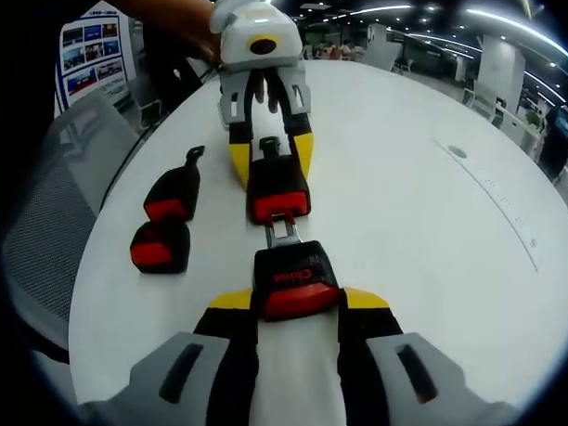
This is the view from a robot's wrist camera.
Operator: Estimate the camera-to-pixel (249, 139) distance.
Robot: 18.3 cm
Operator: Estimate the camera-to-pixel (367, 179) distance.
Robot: 20.3 cm
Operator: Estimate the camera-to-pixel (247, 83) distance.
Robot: 17.0 cm
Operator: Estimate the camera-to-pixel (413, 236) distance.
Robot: 14.7 cm
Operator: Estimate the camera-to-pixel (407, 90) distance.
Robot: 53.7 cm
